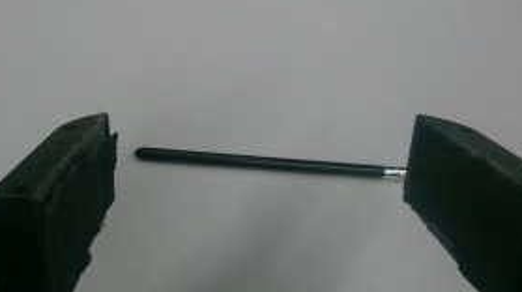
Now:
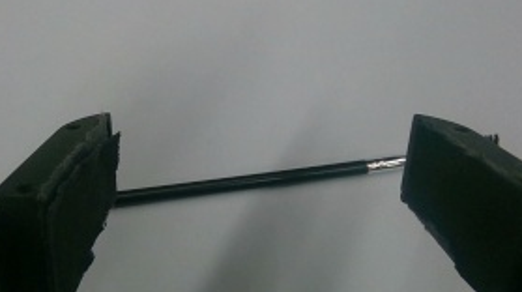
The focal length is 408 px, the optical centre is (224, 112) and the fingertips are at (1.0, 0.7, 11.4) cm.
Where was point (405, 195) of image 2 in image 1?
[407, 195]
